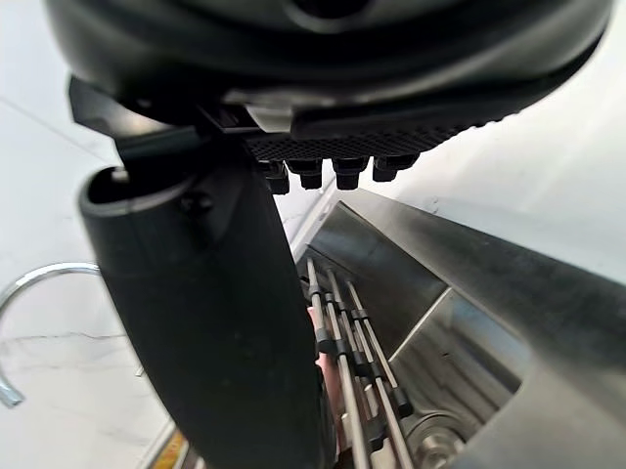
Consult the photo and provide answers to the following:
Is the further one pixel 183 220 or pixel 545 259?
pixel 545 259

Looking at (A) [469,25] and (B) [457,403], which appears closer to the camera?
(A) [469,25]

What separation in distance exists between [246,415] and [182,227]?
0.141 ft

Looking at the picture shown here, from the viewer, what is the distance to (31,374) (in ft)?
1.771

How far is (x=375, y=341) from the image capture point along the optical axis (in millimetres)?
121

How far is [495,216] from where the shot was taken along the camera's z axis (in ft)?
0.428

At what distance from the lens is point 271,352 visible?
2.45 inches

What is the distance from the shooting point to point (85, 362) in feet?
1.786

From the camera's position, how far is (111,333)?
53.6cm

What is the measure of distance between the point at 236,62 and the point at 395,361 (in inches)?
4.21

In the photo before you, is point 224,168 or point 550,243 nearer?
point 224,168

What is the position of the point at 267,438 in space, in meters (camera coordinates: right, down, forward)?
(-0.012, 0.046, 0.068)

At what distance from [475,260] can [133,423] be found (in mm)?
725

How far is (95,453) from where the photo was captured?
592 millimetres

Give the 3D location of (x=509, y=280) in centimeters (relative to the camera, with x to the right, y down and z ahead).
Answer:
(6.9, 1.5, 10.7)

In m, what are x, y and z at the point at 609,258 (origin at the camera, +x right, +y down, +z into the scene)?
(0.086, 0.006, 0.086)

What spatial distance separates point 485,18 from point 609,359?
0.206ft

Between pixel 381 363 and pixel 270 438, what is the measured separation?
41 mm

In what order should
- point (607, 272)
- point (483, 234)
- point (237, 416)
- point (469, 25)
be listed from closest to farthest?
point (469, 25), point (237, 416), point (607, 272), point (483, 234)

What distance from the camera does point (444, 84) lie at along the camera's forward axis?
0.163ft

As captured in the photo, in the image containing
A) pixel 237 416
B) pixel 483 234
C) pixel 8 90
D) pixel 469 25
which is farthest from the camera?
pixel 8 90

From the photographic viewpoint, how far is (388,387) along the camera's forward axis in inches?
3.29

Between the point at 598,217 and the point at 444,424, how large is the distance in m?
0.081
